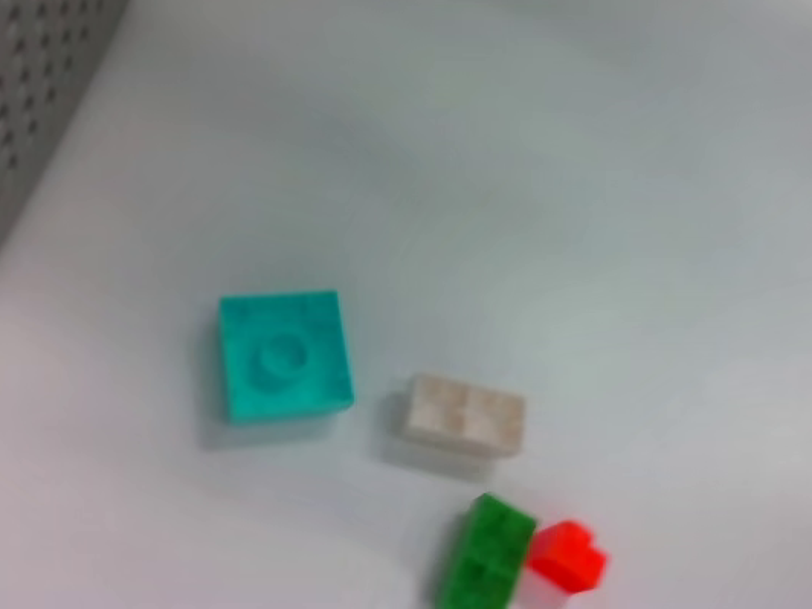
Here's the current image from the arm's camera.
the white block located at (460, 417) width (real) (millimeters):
17
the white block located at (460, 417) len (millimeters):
31
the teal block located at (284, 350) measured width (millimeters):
31
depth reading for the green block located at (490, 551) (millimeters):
234
